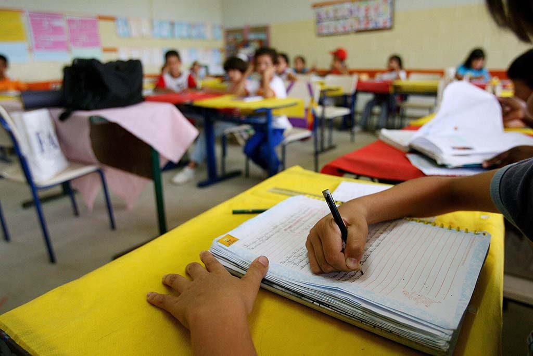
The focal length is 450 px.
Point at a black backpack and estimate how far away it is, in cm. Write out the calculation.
Location: (100, 85)
Edge pixels: (62, 92), (141, 78)
Span in the image = sqrt((141 - 62)^2 + (92 - 78)^2) = 80 px
Real span: about 34.4 cm
Depth = focal length * real span / span in the image = 450 * 34.4 / 80 = 193.5 cm
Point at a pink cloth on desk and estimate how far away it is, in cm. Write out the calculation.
Location: (135, 122)
Edge pixels: (67, 157), (194, 126)
Span in the image = sqrt((194 - 67)^2 + (157 - 126)^2) = 131 px
Real span: about 58.4 cm
Depth = focal length * real span / span in the image = 450 * 58.4 / 131 = 200.6 cm
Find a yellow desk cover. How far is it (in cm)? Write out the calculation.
Location: (252, 106)
Edge pixels: (195, 101), (304, 108)
Span in the image = sqrt((304 - 195)^2 + (108 - 101)^2) = 109 px
Real span: about 64.3 cm
Depth = focal length * real span / span in the image = 450 * 64.3 / 109 = 265.5 cm
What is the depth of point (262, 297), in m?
0.754
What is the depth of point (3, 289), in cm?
179.4
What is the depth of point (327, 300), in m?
0.726
